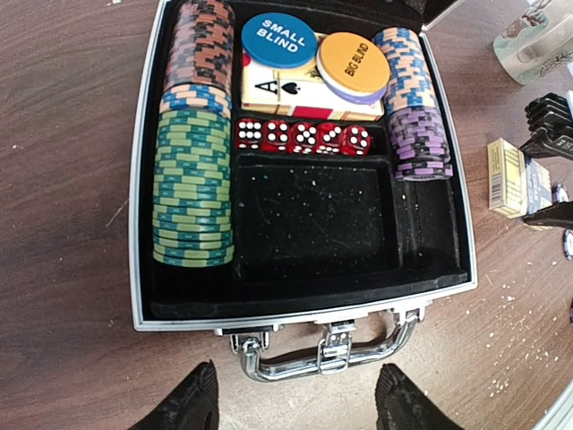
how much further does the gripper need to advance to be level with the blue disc About 5.2 in.
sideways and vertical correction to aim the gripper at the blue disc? Left by 0.4 in / up by 4.8 in.
